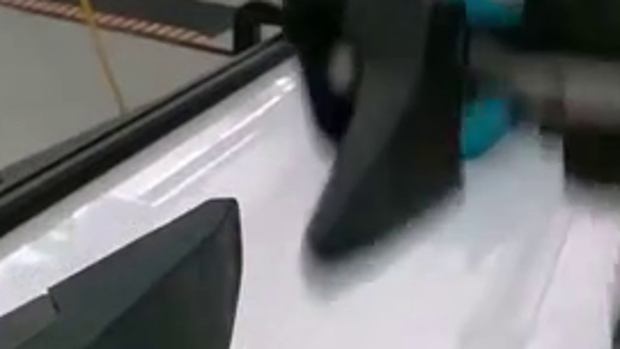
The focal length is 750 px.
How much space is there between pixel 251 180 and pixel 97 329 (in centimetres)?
42.1

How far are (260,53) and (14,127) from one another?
180.0 centimetres

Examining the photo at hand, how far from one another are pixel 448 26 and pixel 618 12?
0.043 meters

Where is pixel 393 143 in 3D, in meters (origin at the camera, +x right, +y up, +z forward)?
(0.019, 0.007, 0.164)

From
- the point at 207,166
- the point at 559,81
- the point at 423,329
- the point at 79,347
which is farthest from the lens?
the point at 207,166

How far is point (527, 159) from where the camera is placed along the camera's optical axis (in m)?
0.519

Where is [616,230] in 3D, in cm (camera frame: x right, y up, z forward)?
(18.6, -3.4, 44.1)

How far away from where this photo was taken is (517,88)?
0.644 feet

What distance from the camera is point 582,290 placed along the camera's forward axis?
0.392 metres

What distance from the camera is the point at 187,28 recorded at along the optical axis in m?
3.064

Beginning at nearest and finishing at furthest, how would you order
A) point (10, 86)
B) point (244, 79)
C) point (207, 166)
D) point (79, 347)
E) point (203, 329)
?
point (79, 347)
point (203, 329)
point (207, 166)
point (244, 79)
point (10, 86)

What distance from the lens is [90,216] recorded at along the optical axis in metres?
0.454

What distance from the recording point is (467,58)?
20.1 cm

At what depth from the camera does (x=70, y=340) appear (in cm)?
6.9

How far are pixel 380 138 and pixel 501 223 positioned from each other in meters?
0.306

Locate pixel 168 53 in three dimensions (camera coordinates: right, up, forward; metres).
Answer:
(-0.520, 0.452, 2.812)

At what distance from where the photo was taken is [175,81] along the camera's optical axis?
257.1 centimetres

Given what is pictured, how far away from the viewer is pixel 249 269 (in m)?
0.410

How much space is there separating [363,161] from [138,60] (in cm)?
268.2

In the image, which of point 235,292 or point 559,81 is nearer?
point 235,292

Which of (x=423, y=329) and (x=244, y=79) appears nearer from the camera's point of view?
(x=423, y=329)

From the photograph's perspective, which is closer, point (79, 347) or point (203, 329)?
point (79, 347)

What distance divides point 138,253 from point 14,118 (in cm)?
238.1
